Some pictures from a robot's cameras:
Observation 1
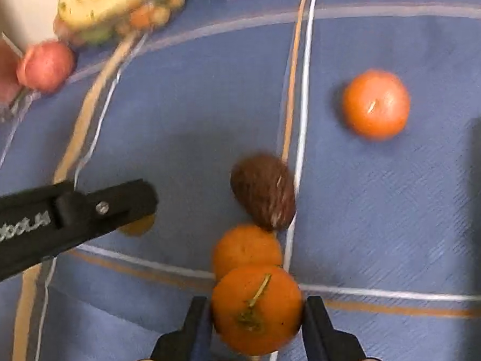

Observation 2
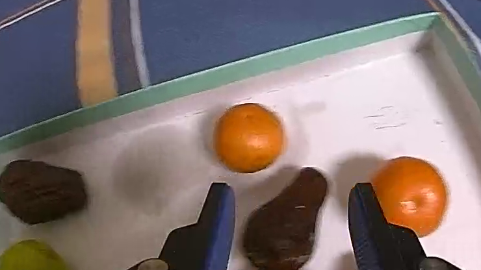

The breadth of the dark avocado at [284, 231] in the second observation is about 2.8 centimeters.
